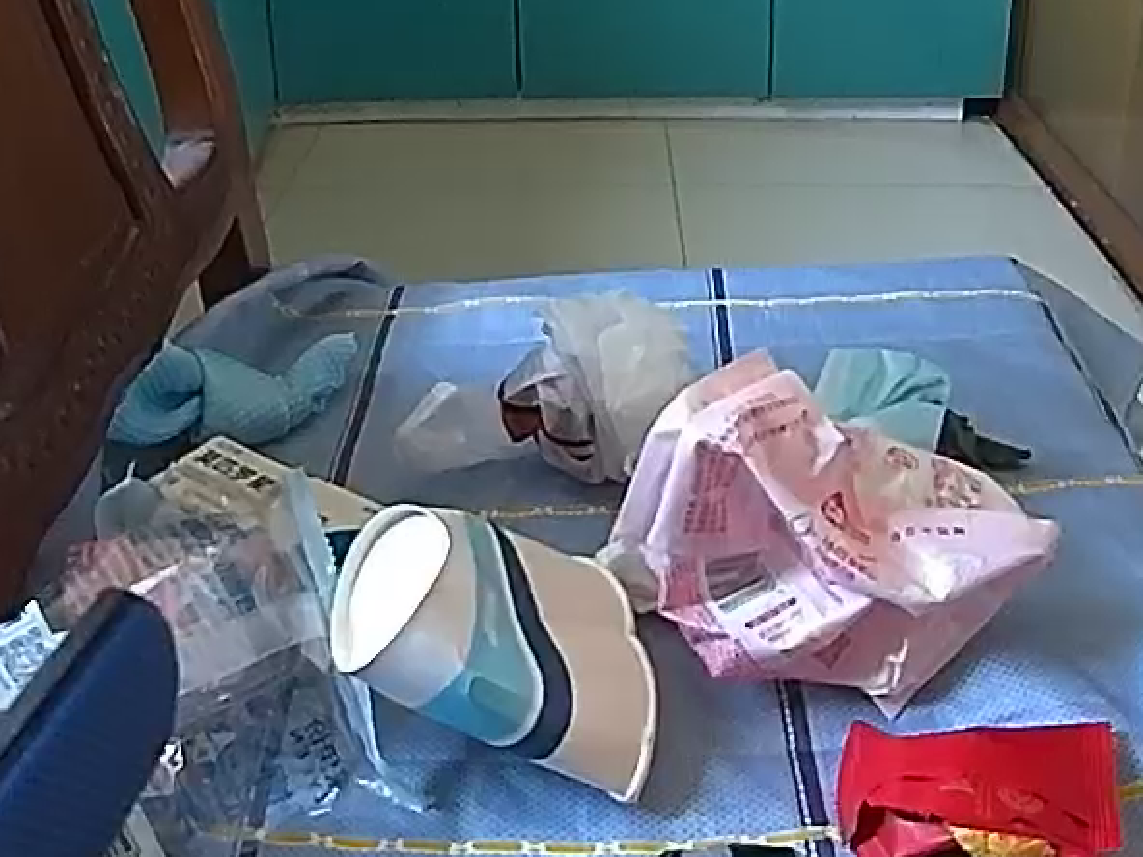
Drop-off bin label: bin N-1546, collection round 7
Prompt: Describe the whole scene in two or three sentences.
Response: A blue cloth with dark and pale stripes is strewn with discarded packaging, including a crumpled pink bag, a paper cup on its side, clear plastic wrappers and a red packet. Part of a brown wooden chair is on the left. Behind the cloth are a pale tiled floor and teal cabinet fronts.

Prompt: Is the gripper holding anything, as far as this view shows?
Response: No, nothing can be seen held in the gripper.

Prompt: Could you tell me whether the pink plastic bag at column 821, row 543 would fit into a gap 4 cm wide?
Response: no

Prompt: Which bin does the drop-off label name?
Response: The label names bin N-1546.

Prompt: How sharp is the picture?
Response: Rather soft, with smeared fine detail

